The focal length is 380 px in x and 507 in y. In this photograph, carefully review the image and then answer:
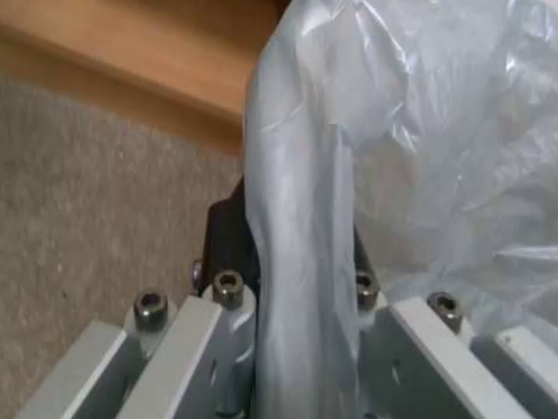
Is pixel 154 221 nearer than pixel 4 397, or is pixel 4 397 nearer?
pixel 4 397

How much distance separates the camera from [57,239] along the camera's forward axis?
0.349 metres

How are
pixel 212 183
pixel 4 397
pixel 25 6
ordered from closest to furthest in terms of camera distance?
pixel 4 397 < pixel 25 6 < pixel 212 183

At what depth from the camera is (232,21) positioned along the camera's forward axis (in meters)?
0.484

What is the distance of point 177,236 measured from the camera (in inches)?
16.04

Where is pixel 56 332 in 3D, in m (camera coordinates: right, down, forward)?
(-0.196, 0.081, 0.322)

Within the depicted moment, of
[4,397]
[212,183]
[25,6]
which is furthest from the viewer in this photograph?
[212,183]

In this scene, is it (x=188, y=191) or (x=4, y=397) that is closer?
(x=4, y=397)

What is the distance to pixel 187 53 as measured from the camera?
42.5cm

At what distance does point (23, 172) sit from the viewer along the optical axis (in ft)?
1.164

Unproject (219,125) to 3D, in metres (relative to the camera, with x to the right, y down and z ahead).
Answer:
(-0.070, -0.073, 0.439)

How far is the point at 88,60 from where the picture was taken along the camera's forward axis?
1.196 ft

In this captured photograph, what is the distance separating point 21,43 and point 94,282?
19.2 cm

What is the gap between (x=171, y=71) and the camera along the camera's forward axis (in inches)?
15.86

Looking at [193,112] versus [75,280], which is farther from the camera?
[193,112]

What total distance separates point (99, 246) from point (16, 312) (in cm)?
8.3

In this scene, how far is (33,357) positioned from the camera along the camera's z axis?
308 mm

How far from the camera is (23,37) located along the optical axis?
343 millimetres

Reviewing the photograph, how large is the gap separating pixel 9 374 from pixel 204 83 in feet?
0.911

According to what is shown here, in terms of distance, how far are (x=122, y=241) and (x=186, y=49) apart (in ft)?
0.580

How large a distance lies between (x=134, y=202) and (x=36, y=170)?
0.099 meters

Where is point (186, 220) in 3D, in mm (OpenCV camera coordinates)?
(-103, 9, 419)

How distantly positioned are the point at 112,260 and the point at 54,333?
0.235ft
